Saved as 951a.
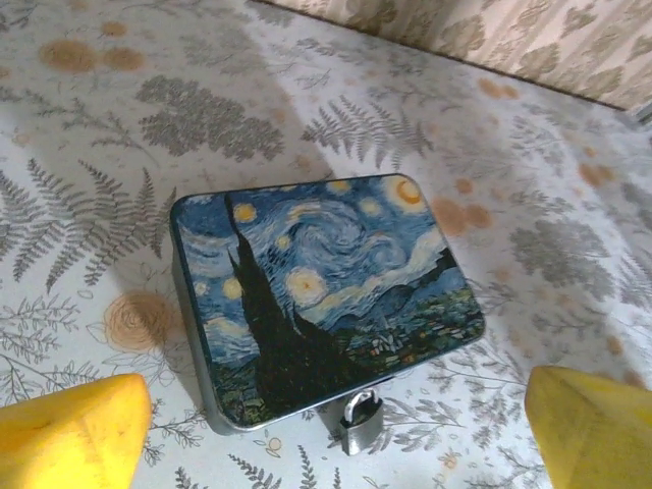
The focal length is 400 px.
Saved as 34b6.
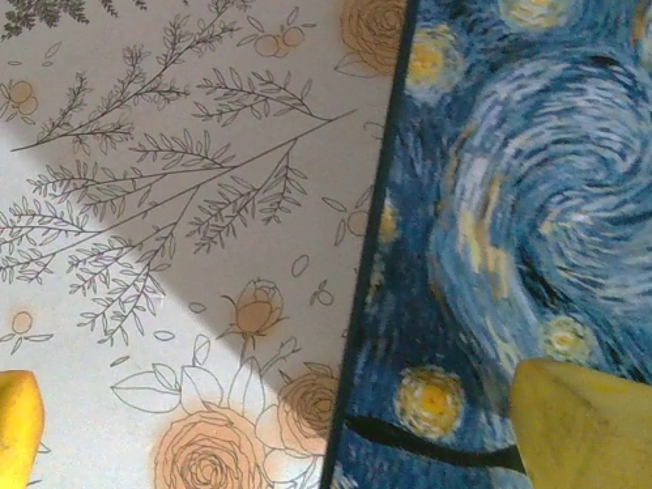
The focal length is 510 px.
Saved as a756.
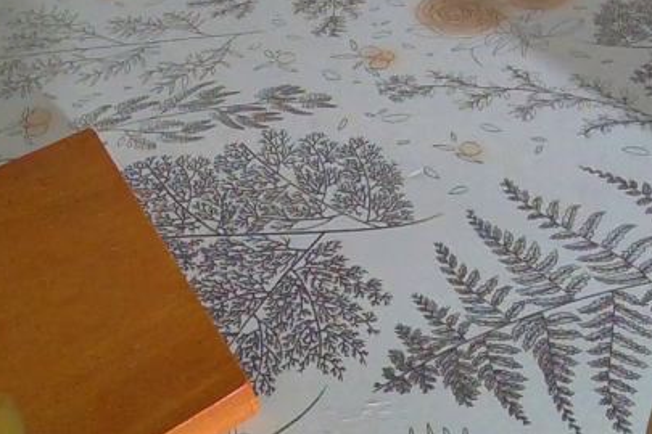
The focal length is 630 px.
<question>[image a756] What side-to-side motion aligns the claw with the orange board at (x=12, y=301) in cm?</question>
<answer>Probably 9.1 centimeters left.</answer>
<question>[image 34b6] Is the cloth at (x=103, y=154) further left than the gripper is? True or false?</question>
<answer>true</answer>
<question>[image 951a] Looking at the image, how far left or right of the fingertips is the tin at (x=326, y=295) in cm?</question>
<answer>Estimate: 0.4 centimeters left.</answer>
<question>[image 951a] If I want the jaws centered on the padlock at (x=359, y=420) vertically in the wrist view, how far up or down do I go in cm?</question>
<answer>Estimate: 13.3 centimeters down.</answer>
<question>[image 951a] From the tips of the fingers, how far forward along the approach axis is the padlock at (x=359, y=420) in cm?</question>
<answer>About 10.4 centimeters along the axis.</answer>
